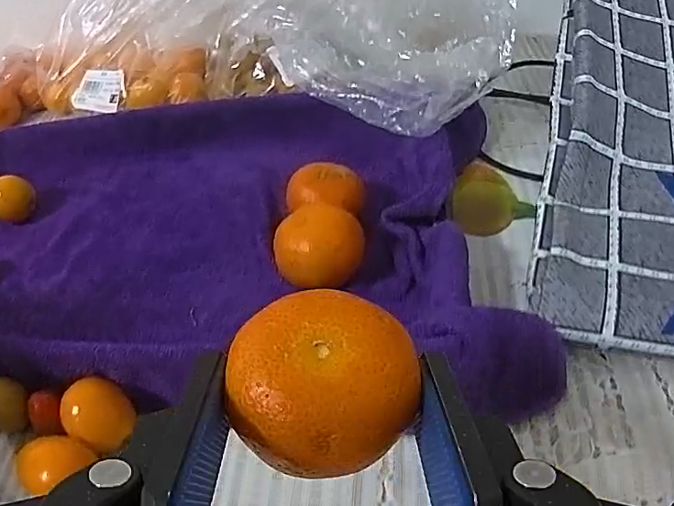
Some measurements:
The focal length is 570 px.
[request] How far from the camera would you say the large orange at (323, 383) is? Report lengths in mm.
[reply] ~101 millimeters
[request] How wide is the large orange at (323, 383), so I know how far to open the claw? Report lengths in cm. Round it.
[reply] ~4 centimeters
